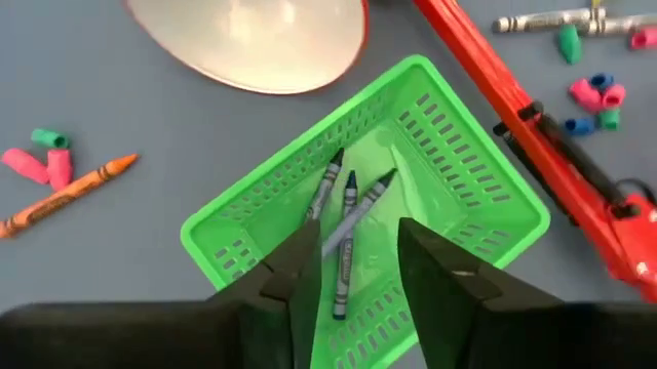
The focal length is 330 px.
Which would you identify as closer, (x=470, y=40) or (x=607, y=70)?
(x=470, y=40)

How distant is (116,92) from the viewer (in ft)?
0.704

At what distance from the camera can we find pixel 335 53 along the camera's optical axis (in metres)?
0.197

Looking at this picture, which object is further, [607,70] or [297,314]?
[607,70]

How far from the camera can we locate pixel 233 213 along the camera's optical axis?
180 mm

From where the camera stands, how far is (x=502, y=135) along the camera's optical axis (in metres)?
0.214

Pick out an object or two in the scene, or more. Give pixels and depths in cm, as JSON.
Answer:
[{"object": "green basket", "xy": [482, 195], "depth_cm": 19.5}]

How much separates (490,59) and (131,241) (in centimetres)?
24.7

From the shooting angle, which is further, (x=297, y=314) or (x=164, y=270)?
(x=164, y=270)

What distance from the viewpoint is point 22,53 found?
213 millimetres

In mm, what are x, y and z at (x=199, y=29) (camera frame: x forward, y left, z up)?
(195, 75, 92)

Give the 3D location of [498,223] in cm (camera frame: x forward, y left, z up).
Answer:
(19.1, -9.8, -2.2)

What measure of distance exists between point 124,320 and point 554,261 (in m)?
0.261

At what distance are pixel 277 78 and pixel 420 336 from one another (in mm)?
176

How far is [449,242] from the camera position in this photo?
86 millimetres

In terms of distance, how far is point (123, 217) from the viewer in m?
0.209

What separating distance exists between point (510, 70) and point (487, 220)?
0.370 ft

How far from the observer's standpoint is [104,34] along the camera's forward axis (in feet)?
0.713
